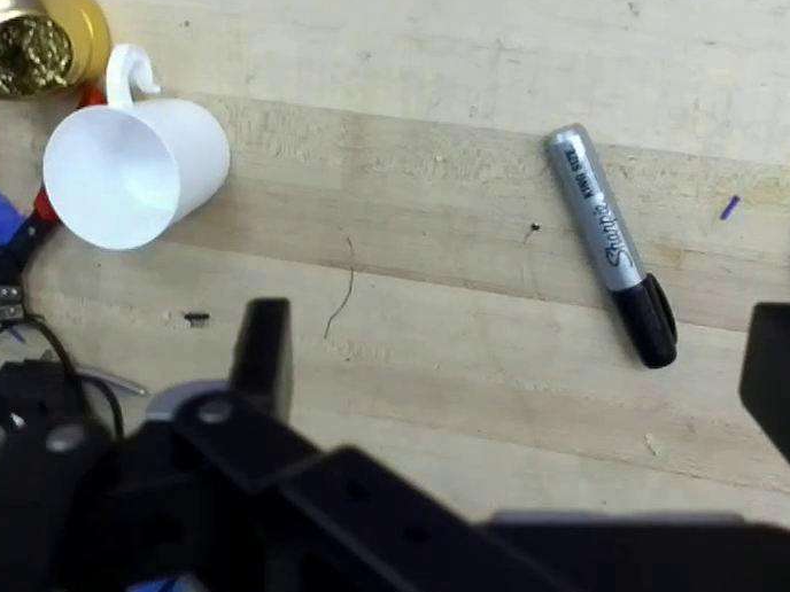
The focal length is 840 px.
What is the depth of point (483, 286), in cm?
47.9
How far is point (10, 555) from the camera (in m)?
0.087
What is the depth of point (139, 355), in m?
0.534
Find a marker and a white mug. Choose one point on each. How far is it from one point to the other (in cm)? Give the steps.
Marker: pixel (608, 243), depth: about 43.6 cm
White mug: pixel (137, 173), depth: about 42.4 cm
Gap across the image: about 24.3 cm
Depth gap = 43.6 - 42.4 = 1.2 cm
Total distance = sqrt(gap across the image^2 + depth gap^2) = sqrt(24.3^2 + 1.2^2) = 24.3 cm
